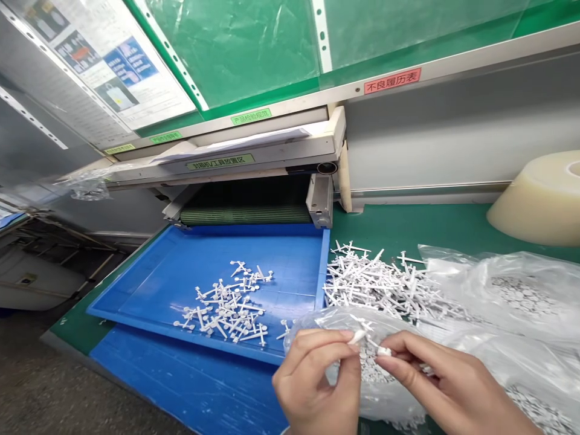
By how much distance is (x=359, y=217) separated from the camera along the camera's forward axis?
572mm

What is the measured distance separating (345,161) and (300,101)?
189 mm

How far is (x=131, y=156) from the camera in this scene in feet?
2.033

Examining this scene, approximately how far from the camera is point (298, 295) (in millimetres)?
420

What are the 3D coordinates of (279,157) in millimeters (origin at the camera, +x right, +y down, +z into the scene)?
(-16, -117, 281)

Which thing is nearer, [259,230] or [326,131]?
[326,131]

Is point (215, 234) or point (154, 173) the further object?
point (215, 234)

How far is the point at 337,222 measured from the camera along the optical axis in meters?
0.573

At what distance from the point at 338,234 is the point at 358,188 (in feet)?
0.566

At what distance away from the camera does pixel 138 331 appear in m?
0.443

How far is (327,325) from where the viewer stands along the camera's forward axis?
9.77 inches

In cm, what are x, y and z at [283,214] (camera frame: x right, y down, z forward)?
(-1.7, -1.1, 46.0)

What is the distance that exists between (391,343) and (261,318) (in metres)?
0.296

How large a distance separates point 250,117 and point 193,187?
0.343 m

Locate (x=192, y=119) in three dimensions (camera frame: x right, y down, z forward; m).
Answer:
(-0.214, -0.286, 0.414)

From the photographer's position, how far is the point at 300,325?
258 millimetres

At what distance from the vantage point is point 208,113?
39.2 cm

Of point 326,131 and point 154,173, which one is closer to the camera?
point 326,131

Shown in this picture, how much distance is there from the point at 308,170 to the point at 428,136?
35.3cm

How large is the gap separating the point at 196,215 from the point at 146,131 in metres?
0.304

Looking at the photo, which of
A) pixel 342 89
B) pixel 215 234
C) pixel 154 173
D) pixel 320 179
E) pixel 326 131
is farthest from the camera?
pixel 215 234

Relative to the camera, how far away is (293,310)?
396 millimetres

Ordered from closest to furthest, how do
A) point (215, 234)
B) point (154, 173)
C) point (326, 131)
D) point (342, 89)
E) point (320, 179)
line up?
point (326, 131), point (342, 89), point (154, 173), point (320, 179), point (215, 234)
